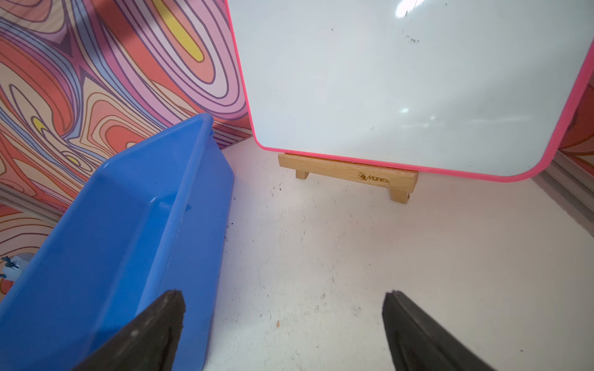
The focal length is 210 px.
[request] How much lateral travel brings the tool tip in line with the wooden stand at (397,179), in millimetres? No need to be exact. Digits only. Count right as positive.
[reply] 123
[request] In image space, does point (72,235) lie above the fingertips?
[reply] yes
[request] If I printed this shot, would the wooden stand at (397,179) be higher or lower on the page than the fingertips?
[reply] higher
